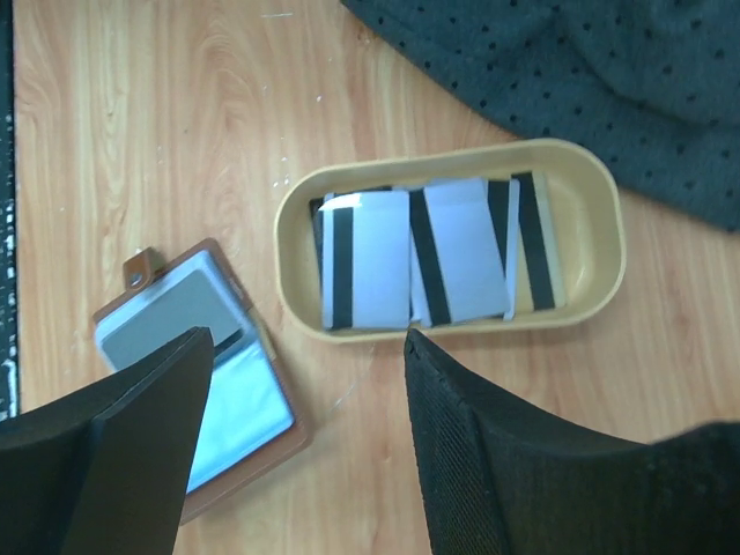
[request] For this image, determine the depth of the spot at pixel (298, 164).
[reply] 33.5 cm
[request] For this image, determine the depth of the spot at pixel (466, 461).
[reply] 8.3 cm
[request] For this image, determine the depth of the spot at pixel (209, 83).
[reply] 34.5 cm
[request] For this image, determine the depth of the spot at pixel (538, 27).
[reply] 30.3 cm
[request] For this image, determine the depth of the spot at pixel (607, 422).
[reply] 30.9 cm
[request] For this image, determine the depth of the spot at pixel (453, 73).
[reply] 31.3 cm
